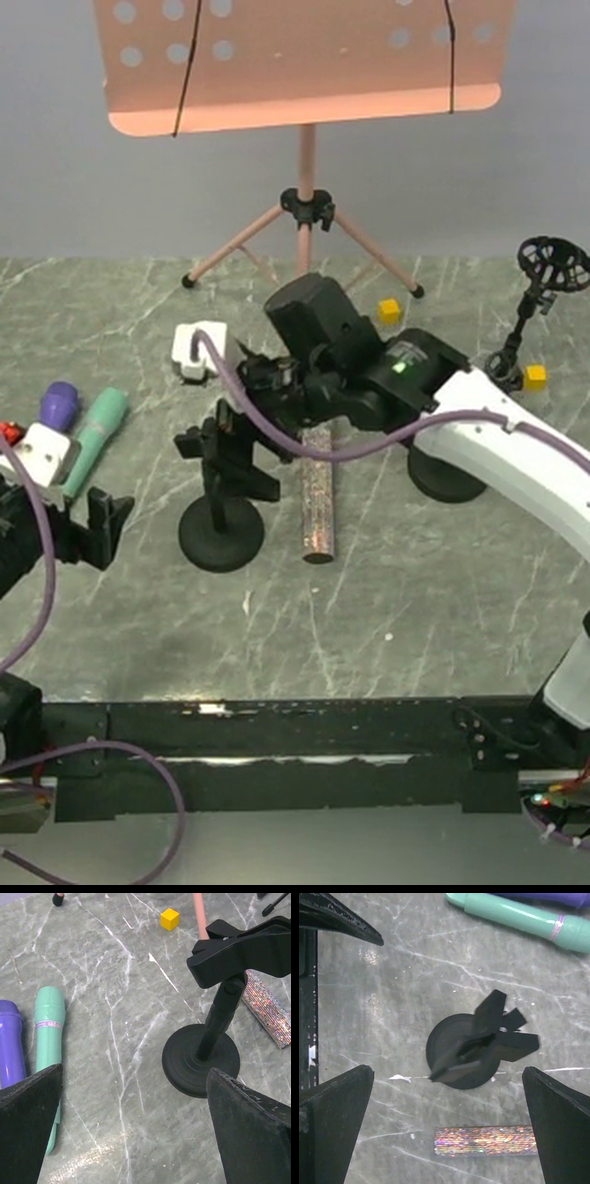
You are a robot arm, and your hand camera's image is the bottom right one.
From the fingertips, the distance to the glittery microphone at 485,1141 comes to 23.6 centimeters.
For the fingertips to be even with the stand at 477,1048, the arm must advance 2.0 centimeters.
